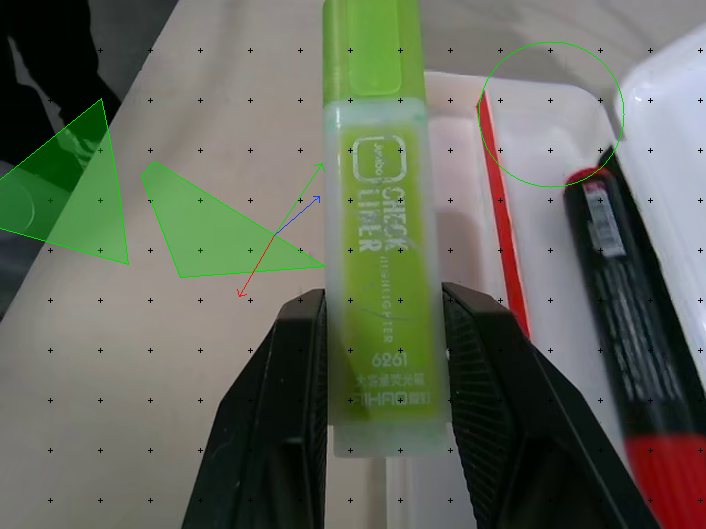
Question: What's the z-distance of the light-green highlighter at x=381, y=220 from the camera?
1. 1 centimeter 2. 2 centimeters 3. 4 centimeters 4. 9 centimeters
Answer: 4

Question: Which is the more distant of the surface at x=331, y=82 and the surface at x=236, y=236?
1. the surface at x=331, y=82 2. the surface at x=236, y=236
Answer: 2

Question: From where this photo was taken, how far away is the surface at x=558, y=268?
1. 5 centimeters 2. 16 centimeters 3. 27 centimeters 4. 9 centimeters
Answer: 2

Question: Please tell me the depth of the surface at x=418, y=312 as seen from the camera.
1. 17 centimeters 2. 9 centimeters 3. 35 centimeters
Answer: 2

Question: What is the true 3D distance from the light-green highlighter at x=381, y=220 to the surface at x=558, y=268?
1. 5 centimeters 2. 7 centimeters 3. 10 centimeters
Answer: 3

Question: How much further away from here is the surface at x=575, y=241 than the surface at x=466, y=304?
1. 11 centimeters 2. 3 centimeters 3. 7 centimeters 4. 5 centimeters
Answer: 3

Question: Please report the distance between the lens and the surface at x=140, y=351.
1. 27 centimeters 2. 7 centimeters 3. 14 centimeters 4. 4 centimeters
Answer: 3

